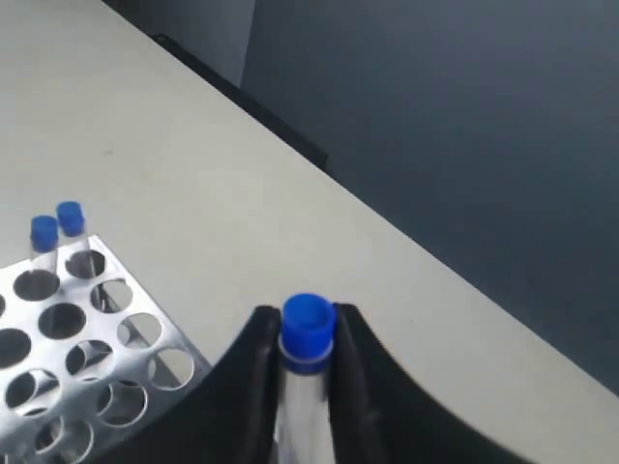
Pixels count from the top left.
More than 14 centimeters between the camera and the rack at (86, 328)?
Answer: yes
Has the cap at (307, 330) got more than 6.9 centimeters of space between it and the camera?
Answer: yes
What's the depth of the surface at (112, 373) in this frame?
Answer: about 23.0 centimeters
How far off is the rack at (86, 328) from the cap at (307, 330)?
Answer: about 18.5 centimeters
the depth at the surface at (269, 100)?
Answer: about 111.8 centimeters
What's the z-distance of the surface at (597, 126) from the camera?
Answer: about 64.6 centimeters
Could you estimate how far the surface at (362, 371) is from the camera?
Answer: about 8.5 centimeters
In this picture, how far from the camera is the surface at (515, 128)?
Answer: about 72.4 centimeters
